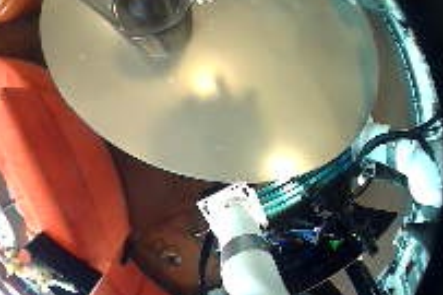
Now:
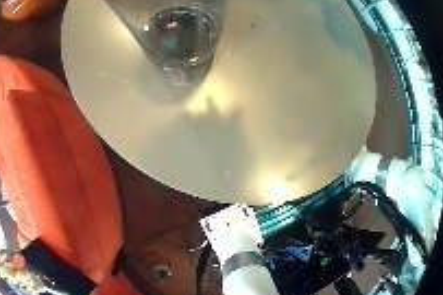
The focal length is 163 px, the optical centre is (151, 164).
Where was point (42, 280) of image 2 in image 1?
[49, 274]
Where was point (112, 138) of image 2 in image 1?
[97, 121]
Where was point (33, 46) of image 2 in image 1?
[24, 45]
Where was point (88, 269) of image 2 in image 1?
[93, 259]
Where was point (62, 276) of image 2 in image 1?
[67, 268]
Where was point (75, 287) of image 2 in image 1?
[79, 278]
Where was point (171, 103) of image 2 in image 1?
[153, 78]
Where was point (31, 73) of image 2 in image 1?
[23, 70]
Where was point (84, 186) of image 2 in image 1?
[83, 177]
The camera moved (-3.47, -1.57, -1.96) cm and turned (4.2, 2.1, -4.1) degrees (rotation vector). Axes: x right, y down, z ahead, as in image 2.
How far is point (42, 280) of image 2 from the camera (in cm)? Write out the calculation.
Match in image 1: (49, 274)
Lens distortion: too large to triangulate
Depth by eye ~ 55.0 cm
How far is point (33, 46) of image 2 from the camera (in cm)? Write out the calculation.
Match in image 1: (24, 45)
Lens distortion: too large to triangulate
Depth by eye ~ 119.8 cm
